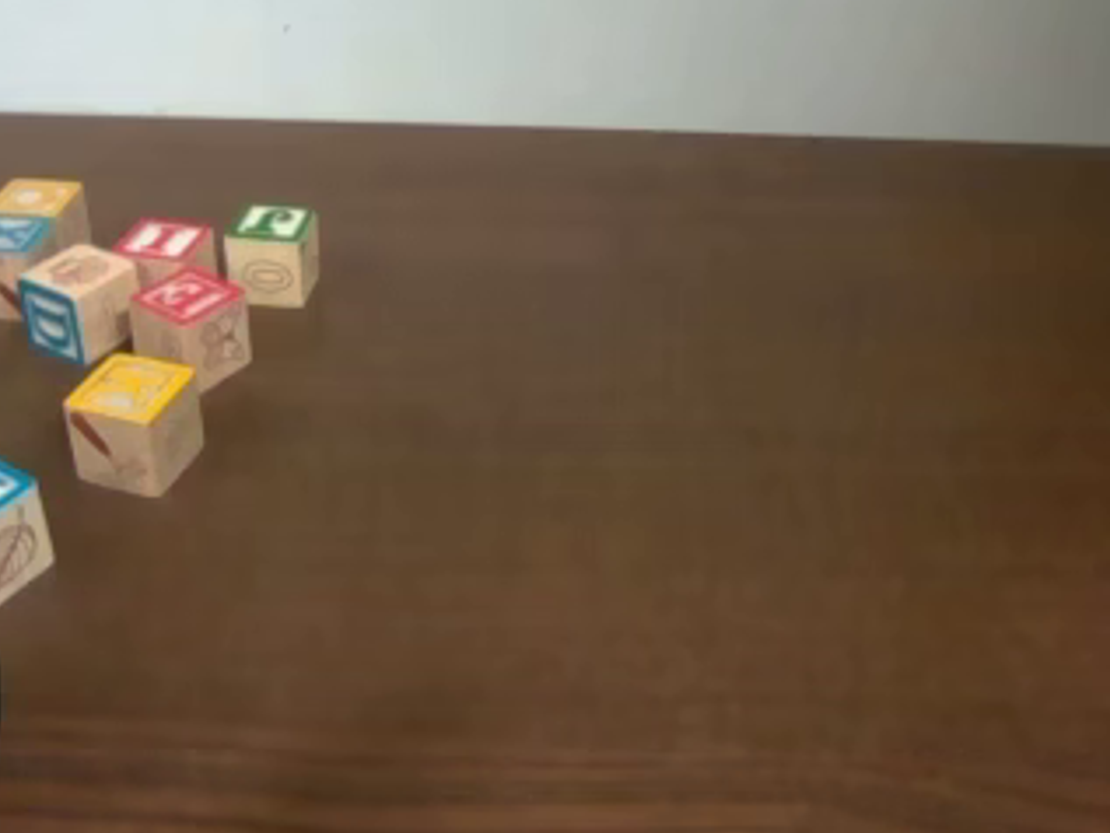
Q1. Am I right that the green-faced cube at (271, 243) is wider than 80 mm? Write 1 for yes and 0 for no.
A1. 0

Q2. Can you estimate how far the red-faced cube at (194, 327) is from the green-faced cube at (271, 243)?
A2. 6.0 cm.

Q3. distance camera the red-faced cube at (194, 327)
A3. 39.3 cm.

